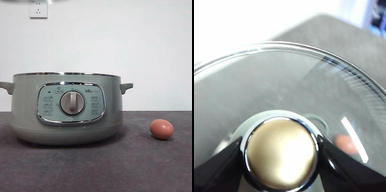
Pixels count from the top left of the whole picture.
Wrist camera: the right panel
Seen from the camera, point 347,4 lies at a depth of 122 cm.
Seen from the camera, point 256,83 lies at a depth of 69 cm.
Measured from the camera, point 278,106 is 63 cm away.
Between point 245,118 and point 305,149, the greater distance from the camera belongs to point 245,118.
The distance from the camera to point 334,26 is 94 cm.
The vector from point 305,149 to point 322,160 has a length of 1 cm.
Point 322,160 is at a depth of 11 cm.
